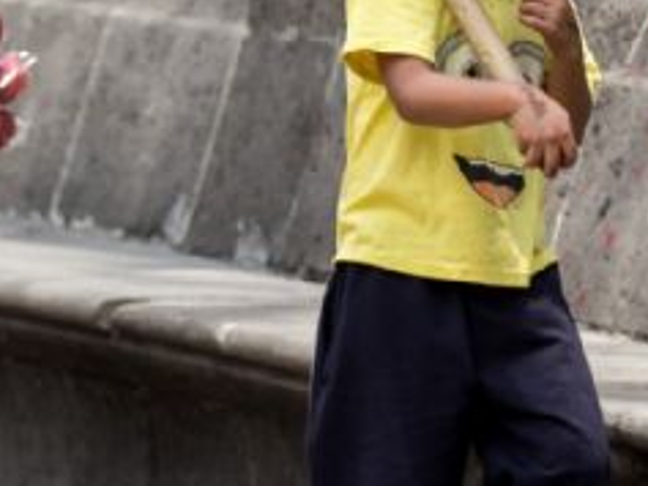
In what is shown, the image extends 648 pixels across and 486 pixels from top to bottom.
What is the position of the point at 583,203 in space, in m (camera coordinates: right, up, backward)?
(0.44, 0.07, -18.25)

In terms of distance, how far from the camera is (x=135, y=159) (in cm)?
2138

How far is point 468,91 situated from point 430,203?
0.48m

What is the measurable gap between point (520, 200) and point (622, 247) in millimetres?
2909

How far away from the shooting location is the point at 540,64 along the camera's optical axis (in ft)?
48.9

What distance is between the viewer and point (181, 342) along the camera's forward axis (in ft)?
59.8

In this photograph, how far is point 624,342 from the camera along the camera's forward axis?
17626 millimetres

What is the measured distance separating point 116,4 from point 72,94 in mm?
204

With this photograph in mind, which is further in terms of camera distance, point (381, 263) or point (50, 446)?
point (50, 446)

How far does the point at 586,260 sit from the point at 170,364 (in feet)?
2.52

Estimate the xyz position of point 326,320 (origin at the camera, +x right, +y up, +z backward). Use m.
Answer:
(0.00, -0.11, -15.20)

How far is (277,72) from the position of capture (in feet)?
66.8

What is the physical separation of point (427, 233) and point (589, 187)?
3370mm

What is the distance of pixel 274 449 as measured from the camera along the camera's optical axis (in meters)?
18.4

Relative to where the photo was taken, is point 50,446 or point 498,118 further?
point 50,446

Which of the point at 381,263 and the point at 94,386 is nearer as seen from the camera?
the point at 381,263

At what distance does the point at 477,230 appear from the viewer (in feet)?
48.9

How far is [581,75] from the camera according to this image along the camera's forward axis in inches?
586

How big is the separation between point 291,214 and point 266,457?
1.65 metres

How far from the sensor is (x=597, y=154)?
18280 millimetres

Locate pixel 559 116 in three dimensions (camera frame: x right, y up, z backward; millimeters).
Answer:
(310, 168, -14367)
